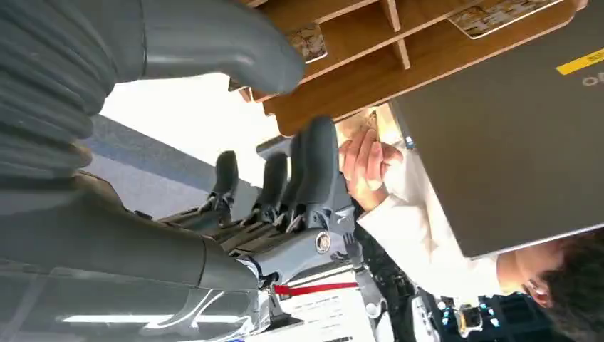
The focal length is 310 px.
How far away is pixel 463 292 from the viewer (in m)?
0.750

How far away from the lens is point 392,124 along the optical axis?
0.536 meters

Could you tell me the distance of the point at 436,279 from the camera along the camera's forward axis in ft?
2.500

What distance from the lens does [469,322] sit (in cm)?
376.4

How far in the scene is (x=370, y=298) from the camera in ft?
5.914
